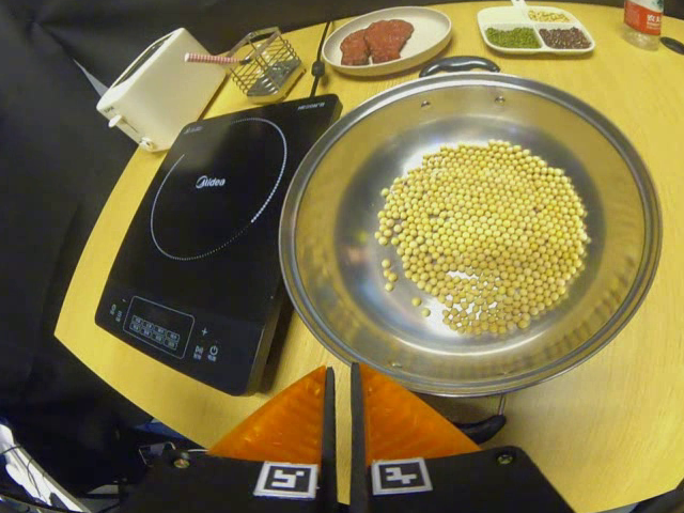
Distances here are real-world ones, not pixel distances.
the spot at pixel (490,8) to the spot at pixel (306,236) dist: 52.8 cm
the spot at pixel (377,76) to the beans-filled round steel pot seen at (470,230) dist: 31.0 cm
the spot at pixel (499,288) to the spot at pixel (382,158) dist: 15.9 cm
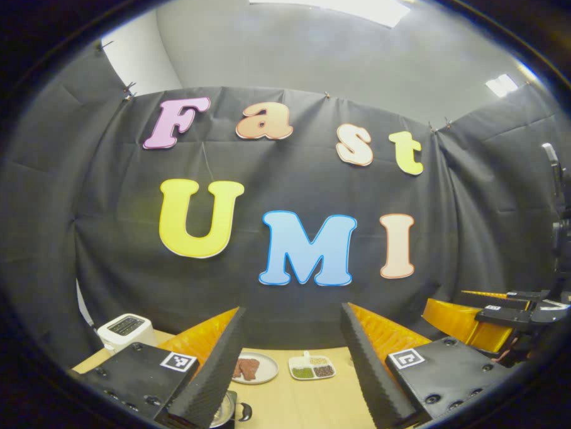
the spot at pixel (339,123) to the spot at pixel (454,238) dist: 96.6 cm
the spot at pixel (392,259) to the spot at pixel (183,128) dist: 120.6 cm
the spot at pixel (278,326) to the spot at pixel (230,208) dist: 57.8 cm
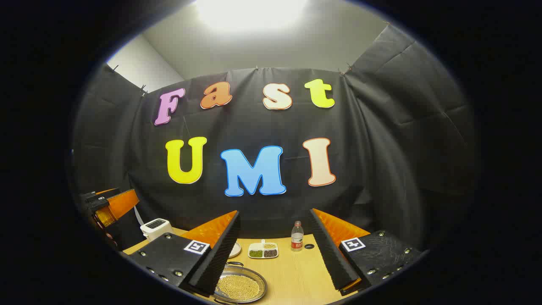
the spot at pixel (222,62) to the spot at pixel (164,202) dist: 246.3 cm
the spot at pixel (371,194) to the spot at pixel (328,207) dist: 31.3 cm
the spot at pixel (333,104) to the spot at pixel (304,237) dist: 105.3 cm
